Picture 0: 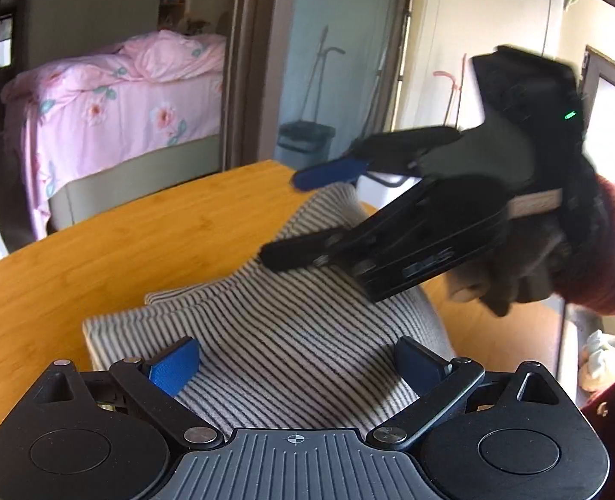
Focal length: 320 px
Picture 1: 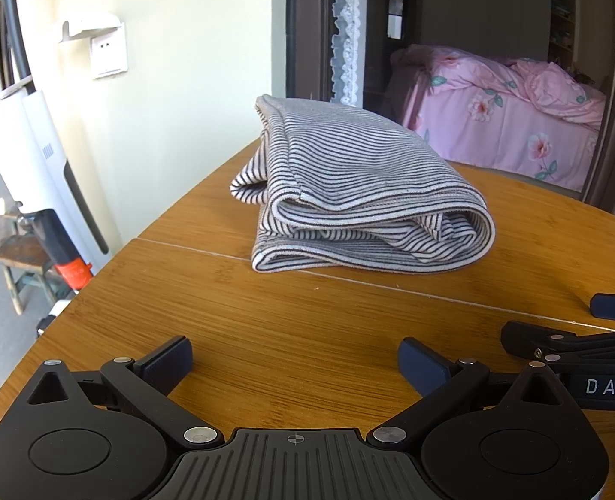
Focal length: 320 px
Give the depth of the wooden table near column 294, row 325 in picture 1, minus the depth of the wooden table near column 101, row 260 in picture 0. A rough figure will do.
-0.1 meters
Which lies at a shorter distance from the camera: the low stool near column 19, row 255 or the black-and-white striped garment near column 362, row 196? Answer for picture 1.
the black-and-white striped garment
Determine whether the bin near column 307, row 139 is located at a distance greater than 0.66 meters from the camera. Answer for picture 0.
yes
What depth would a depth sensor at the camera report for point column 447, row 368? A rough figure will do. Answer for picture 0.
around 0.1 meters
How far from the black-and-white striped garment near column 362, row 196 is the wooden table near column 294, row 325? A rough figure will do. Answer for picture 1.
around 0.1 meters
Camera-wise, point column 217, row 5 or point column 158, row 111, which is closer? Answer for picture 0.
point column 158, row 111
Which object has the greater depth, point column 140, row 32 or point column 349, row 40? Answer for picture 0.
point column 140, row 32
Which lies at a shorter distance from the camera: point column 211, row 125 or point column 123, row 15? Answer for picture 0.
point column 211, row 125
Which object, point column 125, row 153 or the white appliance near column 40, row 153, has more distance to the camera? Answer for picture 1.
point column 125, row 153
